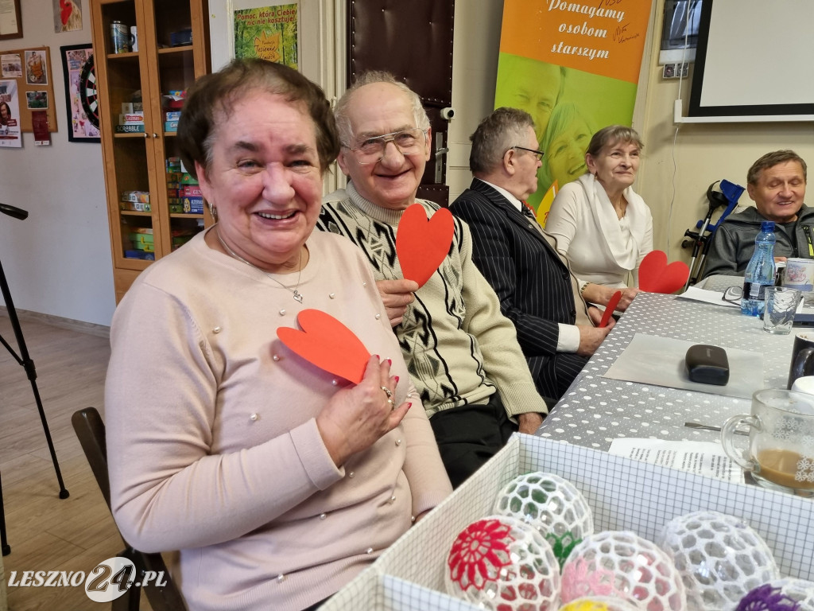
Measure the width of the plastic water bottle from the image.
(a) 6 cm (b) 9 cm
(a) 6 cm
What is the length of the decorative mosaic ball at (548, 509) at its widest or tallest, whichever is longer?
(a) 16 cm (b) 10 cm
(b) 10 cm
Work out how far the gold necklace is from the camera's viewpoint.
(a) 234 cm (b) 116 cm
(b) 116 cm
